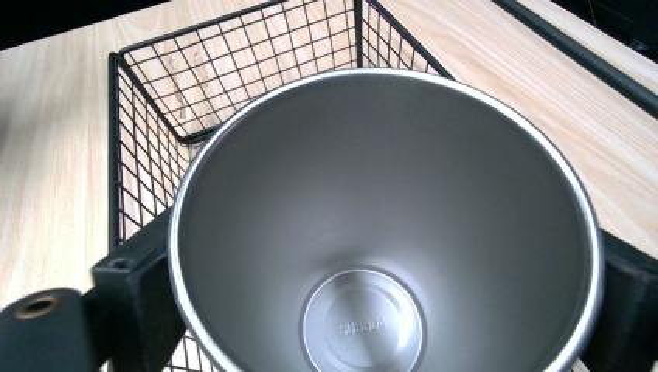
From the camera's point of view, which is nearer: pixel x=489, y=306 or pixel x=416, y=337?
pixel x=489, y=306
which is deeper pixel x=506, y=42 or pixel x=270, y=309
pixel x=506, y=42
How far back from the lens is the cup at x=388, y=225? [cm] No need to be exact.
11
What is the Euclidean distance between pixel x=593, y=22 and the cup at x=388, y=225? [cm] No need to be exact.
154
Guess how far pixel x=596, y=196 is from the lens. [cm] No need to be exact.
19
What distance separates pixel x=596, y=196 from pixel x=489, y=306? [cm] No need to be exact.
15
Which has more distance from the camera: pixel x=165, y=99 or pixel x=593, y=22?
pixel x=593, y=22
